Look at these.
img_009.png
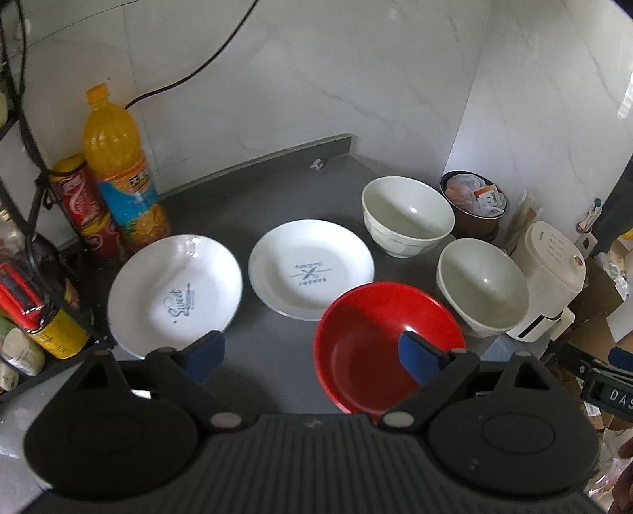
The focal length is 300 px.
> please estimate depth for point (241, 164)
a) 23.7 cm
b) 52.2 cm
b) 52.2 cm
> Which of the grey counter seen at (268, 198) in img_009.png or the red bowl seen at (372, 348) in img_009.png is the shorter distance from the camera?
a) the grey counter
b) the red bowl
b) the red bowl
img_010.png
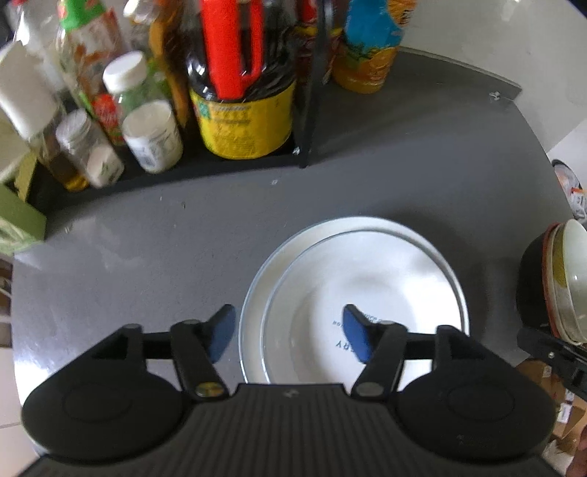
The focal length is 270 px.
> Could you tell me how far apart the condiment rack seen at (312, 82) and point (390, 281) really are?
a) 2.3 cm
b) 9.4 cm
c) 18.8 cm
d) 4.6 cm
c) 18.8 cm
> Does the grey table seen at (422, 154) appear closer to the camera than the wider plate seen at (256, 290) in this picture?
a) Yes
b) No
b) No
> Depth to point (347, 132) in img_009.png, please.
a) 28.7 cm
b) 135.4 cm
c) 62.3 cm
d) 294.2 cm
c) 62.3 cm
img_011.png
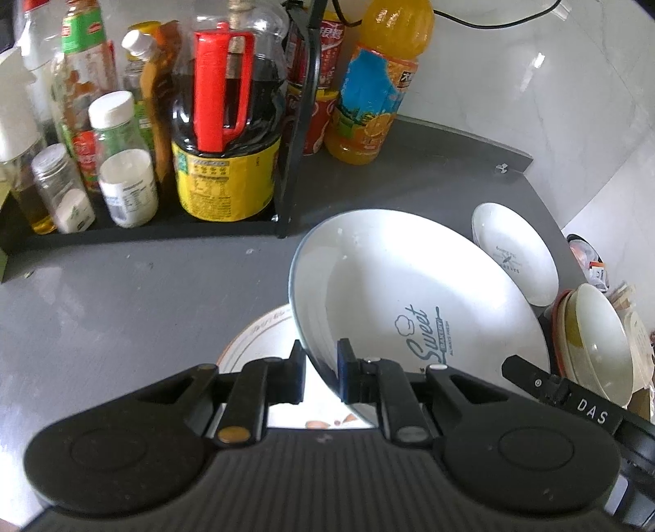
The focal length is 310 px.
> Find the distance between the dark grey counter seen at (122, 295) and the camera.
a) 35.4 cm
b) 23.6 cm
b) 23.6 cm
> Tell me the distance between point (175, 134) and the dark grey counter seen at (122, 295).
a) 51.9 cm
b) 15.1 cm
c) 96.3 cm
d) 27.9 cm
b) 15.1 cm
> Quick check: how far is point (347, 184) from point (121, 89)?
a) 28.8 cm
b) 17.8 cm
a) 28.8 cm
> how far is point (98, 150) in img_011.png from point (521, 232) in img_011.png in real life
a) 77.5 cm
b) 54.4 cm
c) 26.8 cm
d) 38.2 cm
b) 54.4 cm
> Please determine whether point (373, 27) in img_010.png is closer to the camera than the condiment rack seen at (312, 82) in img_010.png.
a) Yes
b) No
b) No
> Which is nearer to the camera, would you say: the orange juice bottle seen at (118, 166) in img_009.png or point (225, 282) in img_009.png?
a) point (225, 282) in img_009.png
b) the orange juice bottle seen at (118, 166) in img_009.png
b) the orange juice bottle seen at (118, 166) in img_009.png
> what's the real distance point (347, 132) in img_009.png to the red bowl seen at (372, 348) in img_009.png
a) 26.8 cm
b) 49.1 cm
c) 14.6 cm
b) 49.1 cm
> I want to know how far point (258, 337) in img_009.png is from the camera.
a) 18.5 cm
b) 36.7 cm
b) 36.7 cm
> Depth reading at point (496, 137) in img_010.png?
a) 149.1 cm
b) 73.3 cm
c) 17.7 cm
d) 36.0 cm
d) 36.0 cm
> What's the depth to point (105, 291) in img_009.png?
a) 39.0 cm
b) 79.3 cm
a) 39.0 cm
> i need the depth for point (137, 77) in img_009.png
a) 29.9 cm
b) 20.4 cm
a) 29.9 cm
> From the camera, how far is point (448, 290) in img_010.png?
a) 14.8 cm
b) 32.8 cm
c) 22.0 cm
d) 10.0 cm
c) 22.0 cm
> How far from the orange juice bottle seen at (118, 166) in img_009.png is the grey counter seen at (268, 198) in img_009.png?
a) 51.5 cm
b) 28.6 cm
b) 28.6 cm
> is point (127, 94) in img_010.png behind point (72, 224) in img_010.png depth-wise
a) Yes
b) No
b) No
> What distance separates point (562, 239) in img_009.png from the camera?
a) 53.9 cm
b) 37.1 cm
a) 53.9 cm
